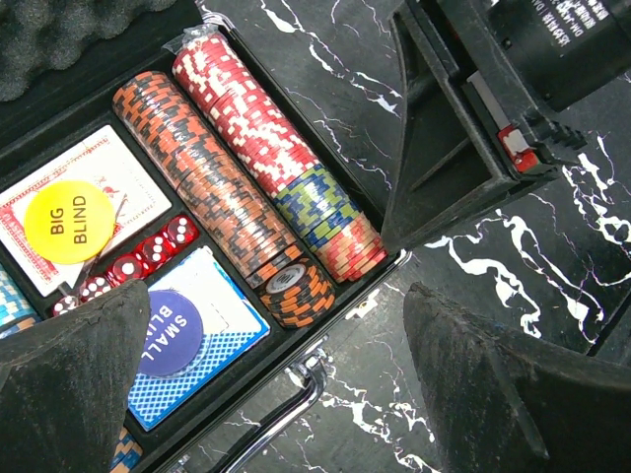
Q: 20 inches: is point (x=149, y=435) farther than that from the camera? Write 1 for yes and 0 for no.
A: 0
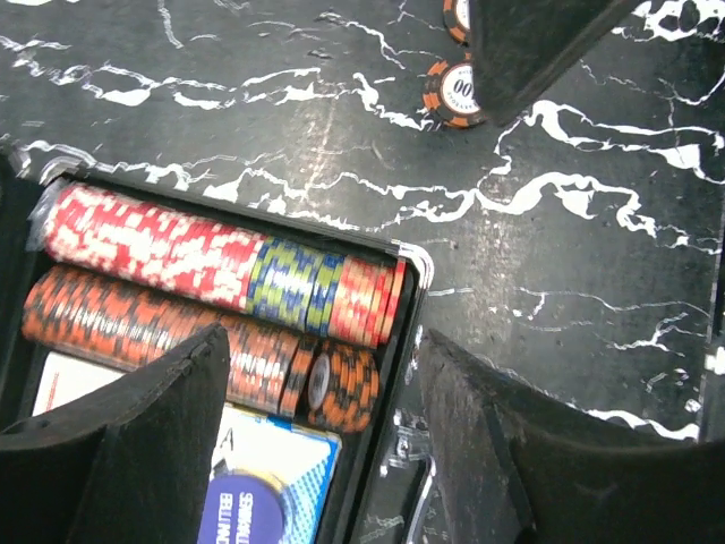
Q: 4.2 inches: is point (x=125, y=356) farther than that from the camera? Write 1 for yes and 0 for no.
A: 1
